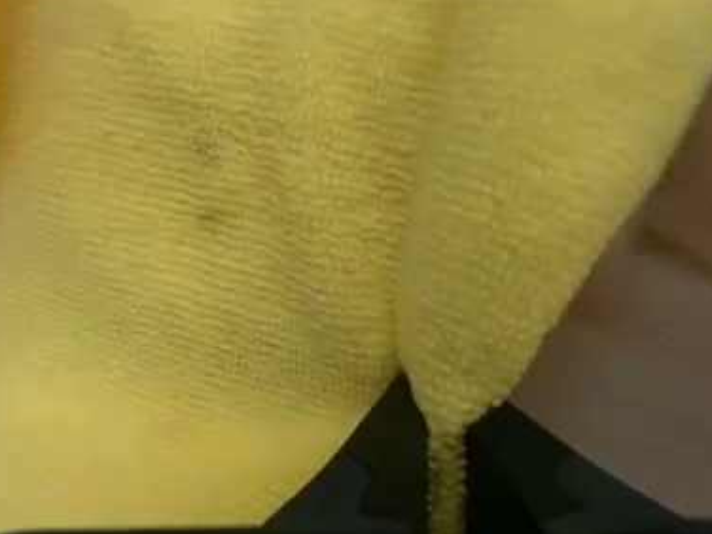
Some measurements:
If I drew a straight line from the yellow towel near [457, 379] to point [584, 319], how long would it be (centimeters)? Digits only. Answer: 2.5
Distance of the yellow towel near [457, 379] from the lens (centimeters)? Digits only. Answer: 9.3
Point [277, 0] — depth (centimeters)? Digits only. Answer: 11.6
Find which of point [701, 52] and point [394, 298] lies farther from the camera. Answer: point [394, 298]
Estimate depth: point [105, 423]. Use centimeters. Digits only. Answer: 13.9
Distance of point [701, 52] relative to point [658, 224] (centimeters)? Digits only. Answer: 2.6
